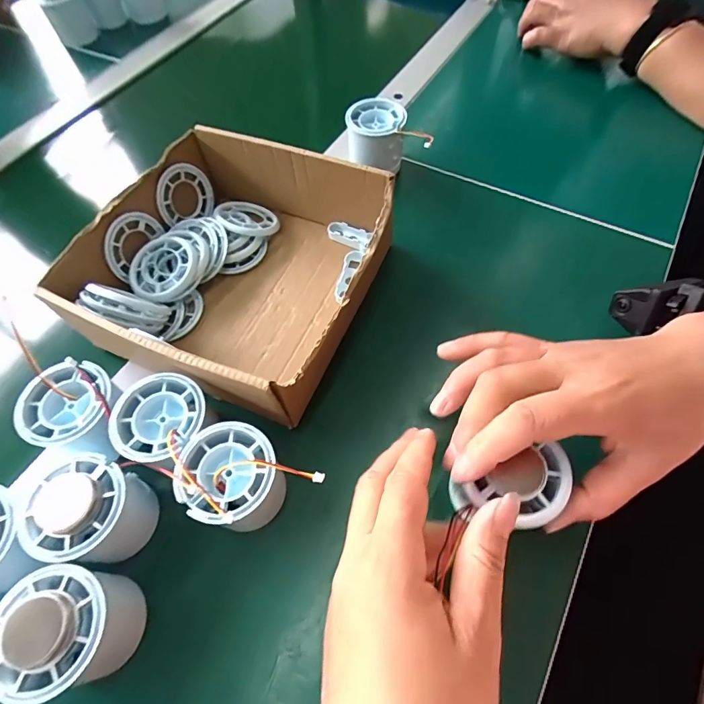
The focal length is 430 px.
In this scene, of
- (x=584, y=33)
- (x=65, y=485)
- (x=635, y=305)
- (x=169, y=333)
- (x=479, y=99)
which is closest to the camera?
(x=65, y=485)

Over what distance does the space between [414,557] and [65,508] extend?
186mm

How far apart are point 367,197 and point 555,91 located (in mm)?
413

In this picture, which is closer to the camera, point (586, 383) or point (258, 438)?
point (586, 383)

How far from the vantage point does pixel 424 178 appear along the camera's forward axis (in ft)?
1.431

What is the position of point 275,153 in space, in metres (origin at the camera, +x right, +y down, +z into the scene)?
(-0.062, -0.161, 0.348)

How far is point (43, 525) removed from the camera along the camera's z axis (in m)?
0.225

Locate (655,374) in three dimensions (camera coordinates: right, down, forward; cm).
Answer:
(14.6, 1.1, 20.7)

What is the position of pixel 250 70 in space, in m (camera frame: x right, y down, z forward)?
(-0.216, -0.601, 0.916)

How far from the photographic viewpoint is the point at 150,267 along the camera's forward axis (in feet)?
1.153

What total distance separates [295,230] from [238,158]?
2.98 inches

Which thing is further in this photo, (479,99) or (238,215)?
(479,99)

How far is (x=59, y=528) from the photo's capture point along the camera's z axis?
22.5 cm

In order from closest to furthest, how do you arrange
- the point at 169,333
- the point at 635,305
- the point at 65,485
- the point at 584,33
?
the point at 65,485, the point at 635,305, the point at 169,333, the point at 584,33

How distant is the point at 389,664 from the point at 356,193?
1.015 feet

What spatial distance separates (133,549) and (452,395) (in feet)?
0.689

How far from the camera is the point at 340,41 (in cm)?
86.8

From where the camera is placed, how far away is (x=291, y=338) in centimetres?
33.7

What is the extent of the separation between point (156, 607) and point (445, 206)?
406 mm

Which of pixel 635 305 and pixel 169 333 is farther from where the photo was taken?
pixel 169 333

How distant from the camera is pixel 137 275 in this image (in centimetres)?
34.5

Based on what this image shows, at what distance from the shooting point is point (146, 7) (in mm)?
612

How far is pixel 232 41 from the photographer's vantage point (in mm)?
842
